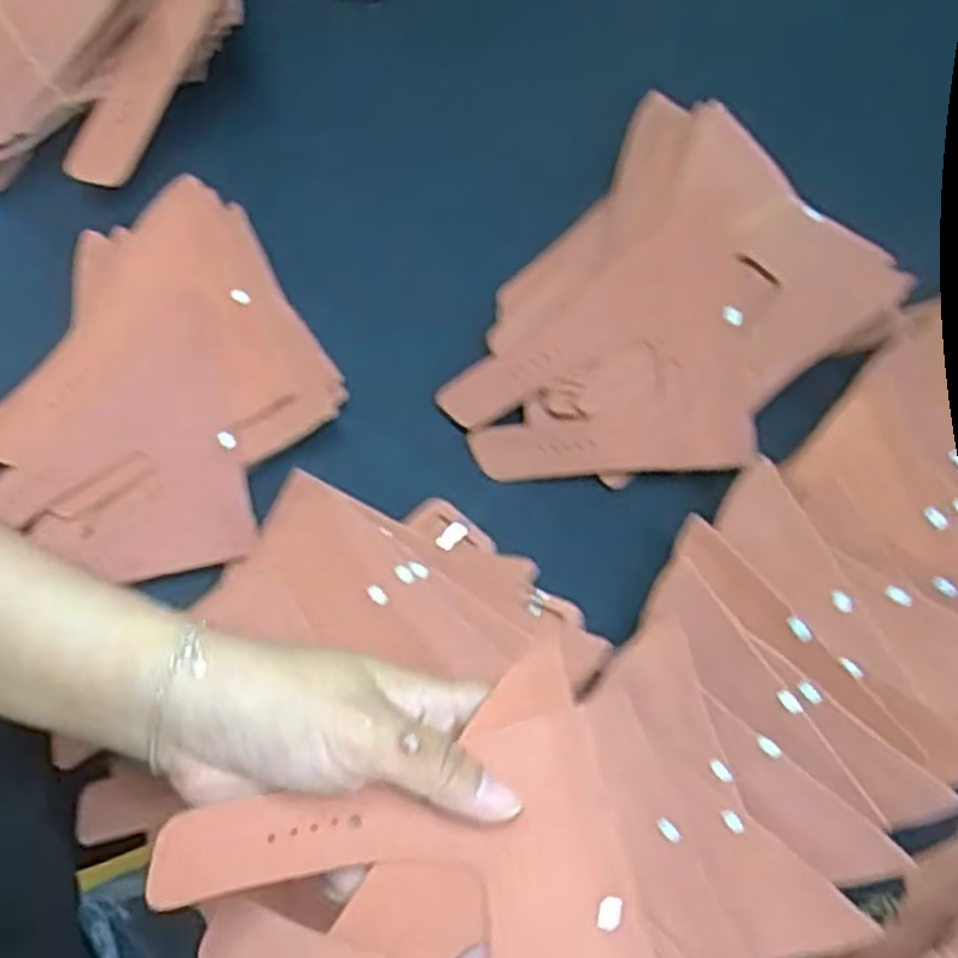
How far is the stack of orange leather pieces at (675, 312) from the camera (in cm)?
52.0
